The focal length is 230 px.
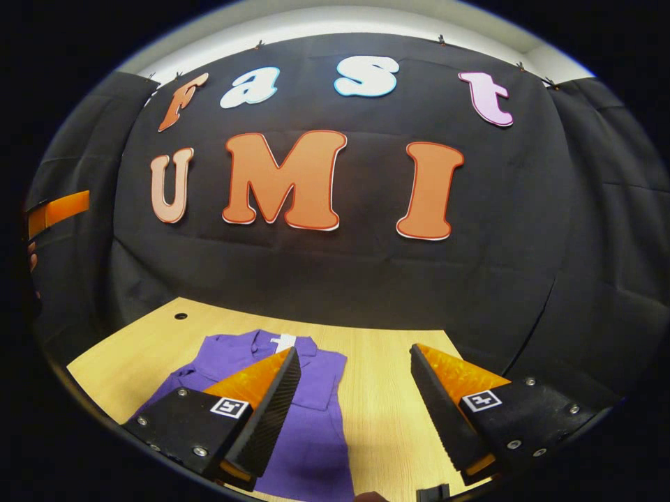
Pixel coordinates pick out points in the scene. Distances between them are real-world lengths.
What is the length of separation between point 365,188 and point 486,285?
1.713 feet

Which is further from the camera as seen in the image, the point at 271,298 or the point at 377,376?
the point at 271,298

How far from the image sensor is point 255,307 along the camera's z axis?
0.771m

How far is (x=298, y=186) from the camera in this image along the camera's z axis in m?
0.563

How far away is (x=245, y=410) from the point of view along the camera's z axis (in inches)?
2.49

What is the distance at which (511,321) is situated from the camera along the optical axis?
611 millimetres

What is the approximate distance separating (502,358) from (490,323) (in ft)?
0.791

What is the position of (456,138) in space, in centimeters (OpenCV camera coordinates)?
(33.0, -35.9, 47.8)

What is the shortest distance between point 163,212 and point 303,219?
57.7 centimetres

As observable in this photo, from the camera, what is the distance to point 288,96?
1.635ft

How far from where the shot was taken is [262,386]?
0.091 meters

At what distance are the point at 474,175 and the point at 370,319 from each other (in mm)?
616

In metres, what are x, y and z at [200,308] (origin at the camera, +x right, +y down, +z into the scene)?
(-0.555, 0.261, 0.771)

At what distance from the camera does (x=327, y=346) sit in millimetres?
617

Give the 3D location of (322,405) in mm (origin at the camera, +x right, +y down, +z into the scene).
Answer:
(-31, 350, 347)

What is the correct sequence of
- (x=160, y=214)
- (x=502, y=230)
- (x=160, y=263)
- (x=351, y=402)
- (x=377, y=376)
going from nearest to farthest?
(x=351, y=402), (x=377, y=376), (x=502, y=230), (x=160, y=214), (x=160, y=263)

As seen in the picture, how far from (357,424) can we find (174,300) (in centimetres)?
90.8

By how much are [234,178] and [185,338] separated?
1.893 feet

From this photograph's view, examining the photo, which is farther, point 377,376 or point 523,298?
point 523,298

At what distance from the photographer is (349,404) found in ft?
1.217

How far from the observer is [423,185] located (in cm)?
53.5

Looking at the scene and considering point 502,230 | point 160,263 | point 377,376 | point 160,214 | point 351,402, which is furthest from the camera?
point 160,263

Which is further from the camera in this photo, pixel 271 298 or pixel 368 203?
pixel 271 298
